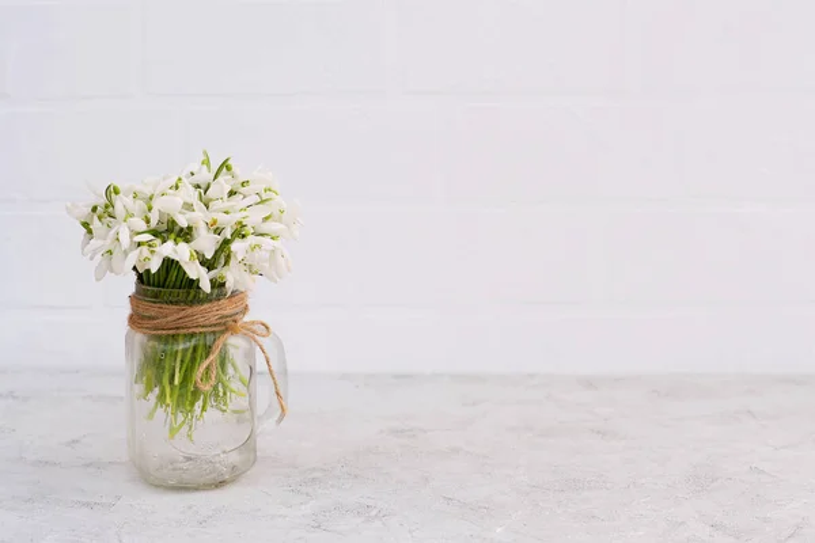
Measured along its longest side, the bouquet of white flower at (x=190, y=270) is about 18.6 centimetres.
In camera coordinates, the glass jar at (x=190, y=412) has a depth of 94.0 centimetres.
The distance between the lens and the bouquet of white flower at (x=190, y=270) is 89.4 centimetres.
